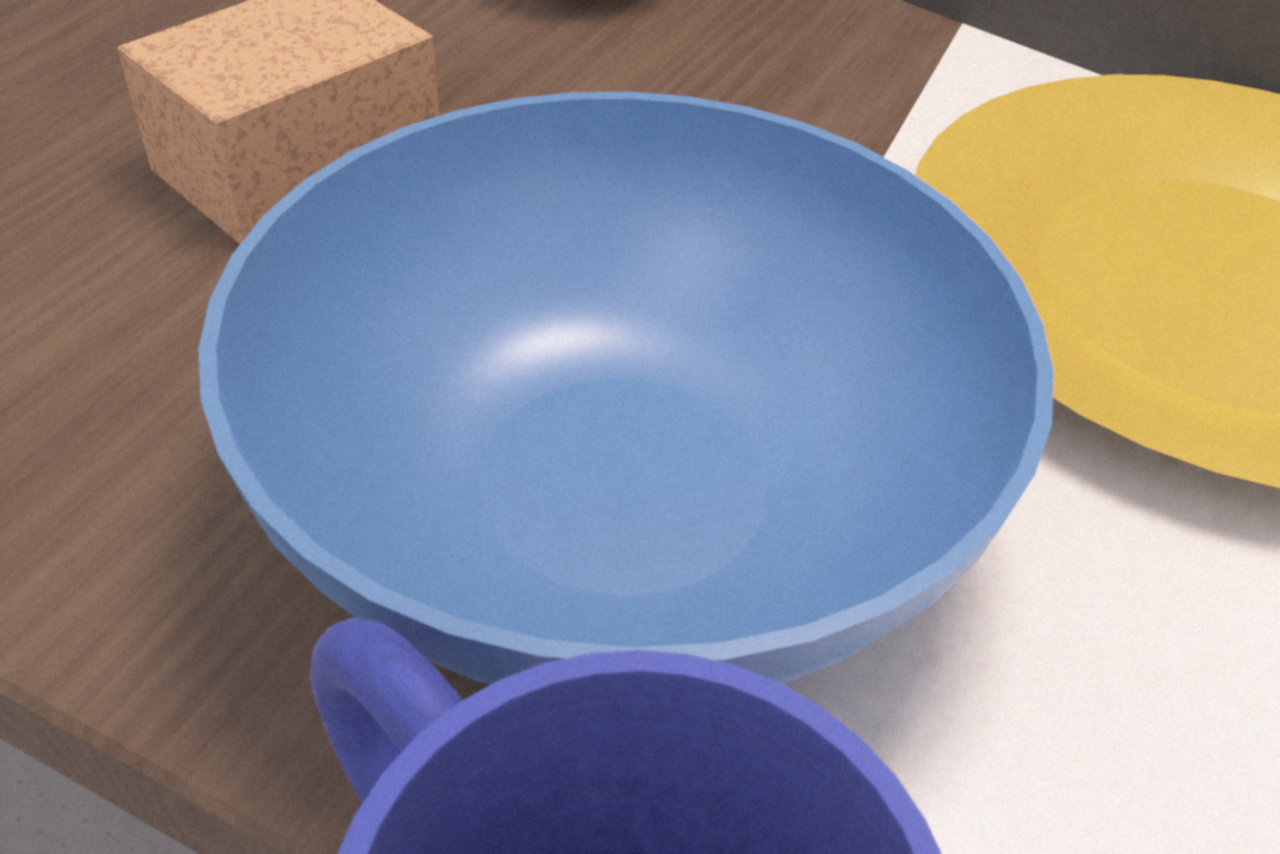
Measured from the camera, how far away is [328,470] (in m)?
0.251

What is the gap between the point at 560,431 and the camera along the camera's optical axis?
281mm

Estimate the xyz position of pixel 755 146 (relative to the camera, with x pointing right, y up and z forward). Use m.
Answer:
(0.027, 0.065, 0.293)

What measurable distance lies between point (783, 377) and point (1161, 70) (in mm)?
198

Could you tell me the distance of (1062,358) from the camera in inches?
11.57

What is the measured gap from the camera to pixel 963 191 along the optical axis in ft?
1.110

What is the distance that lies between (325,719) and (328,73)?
19.0cm

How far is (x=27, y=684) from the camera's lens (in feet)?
0.772

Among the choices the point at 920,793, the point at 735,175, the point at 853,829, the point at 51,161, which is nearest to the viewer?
the point at 853,829

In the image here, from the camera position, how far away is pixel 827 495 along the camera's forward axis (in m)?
0.269

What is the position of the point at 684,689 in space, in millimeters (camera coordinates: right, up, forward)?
(5, -32, 153)

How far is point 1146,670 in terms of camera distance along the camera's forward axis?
24.8 cm

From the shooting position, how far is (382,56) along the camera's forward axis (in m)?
0.327

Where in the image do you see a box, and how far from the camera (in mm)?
[273,97], 310 mm

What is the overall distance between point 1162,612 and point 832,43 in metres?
0.235

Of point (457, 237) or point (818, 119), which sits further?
point (818, 119)

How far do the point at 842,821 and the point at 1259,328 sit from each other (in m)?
0.224

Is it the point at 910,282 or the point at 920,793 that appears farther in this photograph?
the point at 910,282
